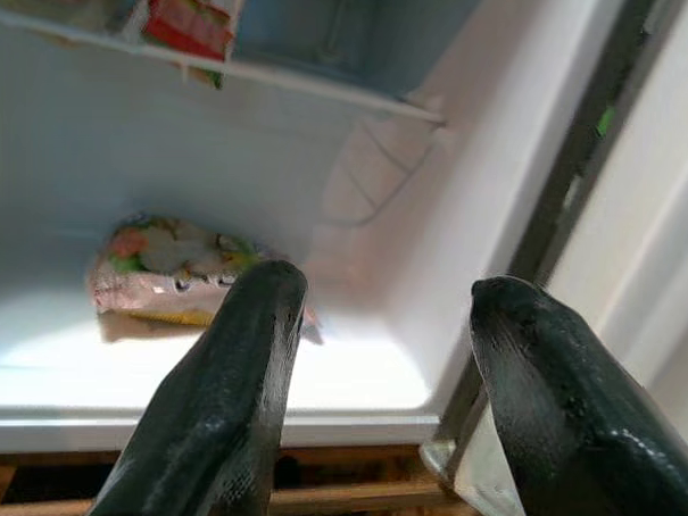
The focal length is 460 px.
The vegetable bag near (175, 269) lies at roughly 35.5 cm from the camera.
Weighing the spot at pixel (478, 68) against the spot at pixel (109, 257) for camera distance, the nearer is the spot at pixel (478, 68).
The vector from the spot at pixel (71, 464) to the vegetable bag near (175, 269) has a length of 14.2 cm.
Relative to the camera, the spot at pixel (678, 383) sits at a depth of 19.0 cm.
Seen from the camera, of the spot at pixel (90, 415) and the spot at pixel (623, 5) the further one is the spot at pixel (90, 415).
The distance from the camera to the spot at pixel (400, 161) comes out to 37.4 cm.
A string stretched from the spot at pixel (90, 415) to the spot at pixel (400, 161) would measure 27.9 cm.
